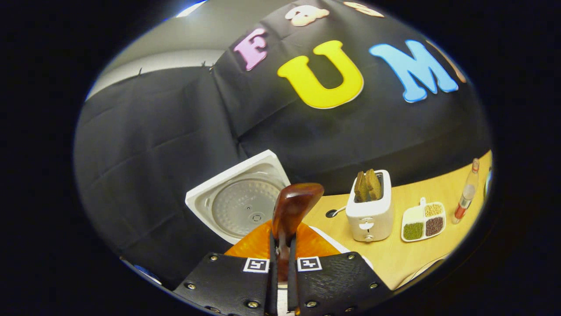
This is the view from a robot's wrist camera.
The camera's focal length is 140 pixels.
Prompt: Depth reading at the surface at x=166, y=176? Roughly is fine. Tell me briefly.
Response: It's roughly 62 centimetres from the lens.

Prompt: Based on this photo, what's the distance between the surface at x=166, y=176 and the surface at x=287, y=67? Roughly is fine. Tell me briefly.
Response: The distance is about 93 centimetres.

Prompt: the camera and the surface at x=354, y=88 more than 30 centimetres apart? (Y/N)
Response: Y

Prompt: Of the surface at x=360, y=212 and the surface at x=354, y=114, which sits deeper in the scene? Tell me briefly.
Response: The surface at x=354, y=114 lies farther out.

Prompt: how far is it the surface at x=354, y=114 to the surface at x=232, y=86
Roughly is fine. Tell me briefly.
Response: 74 centimetres

Prompt: distance from camera to the surface at x=172, y=202? Roughly is fine. Tell me briefly.
Response: The surface at x=172, y=202 sits about 62 centimetres away.

Prompt: How much deeper does the surface at x=232, y=86 sit in the image than the surface at x=287, y=67? Roughly is fine. Tell me briefly.
Response: by 22 centimetres

